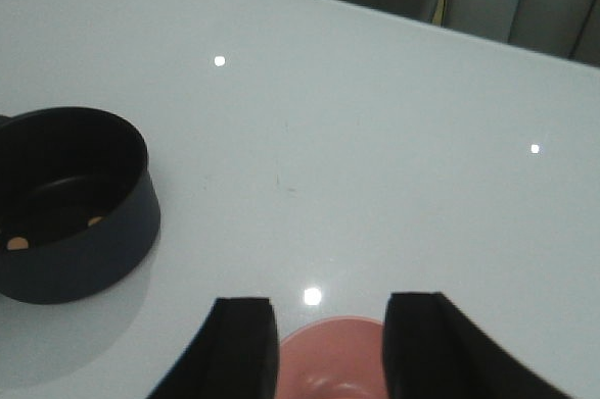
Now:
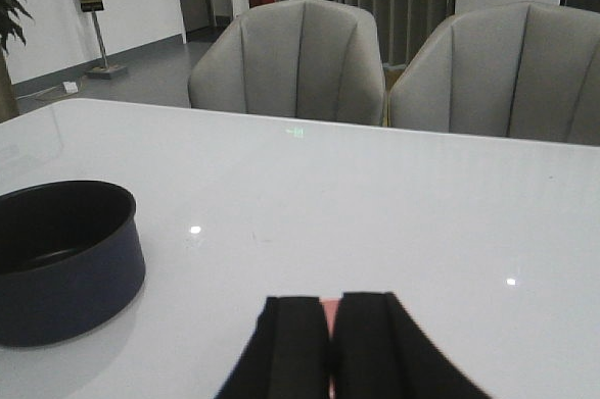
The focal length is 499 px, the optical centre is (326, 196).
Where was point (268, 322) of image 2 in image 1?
on the gripper
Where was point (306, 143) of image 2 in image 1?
[343, 43]
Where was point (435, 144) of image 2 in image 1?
[494, 63]
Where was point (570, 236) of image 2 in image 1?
out of view
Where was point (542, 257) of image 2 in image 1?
[590, 249]
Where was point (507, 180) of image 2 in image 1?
[569, 130]
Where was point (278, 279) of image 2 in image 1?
[300, 243]
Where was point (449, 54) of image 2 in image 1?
out of view
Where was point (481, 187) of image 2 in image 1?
[538, 137]
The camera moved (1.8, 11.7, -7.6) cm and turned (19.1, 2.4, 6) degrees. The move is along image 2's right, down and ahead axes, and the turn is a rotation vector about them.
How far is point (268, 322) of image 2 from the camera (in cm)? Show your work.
Match in image 1: it moves with the camera, so can't triangulate
Depth ≈ 10.3 cm
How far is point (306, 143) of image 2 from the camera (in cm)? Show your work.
Match in image 1: (343, 43)
Lens distortion: small
Corrected for the turn = (343, 43) rotated by (-19.1, -2.4, -6) degrees = (315, 214)
Disparity in y = 214 - 143 = 71 px
Pixels from centre = 214 - 196 = 18 px
Depth = (focal length * move down - pixels from centre * move ahead) / disparity = (499 * 11.7 - 18 * (-7.6)) / 71 = (5838.3 - (-136.8)) / 71 = 5975.1 / 71 = 84.2 cm
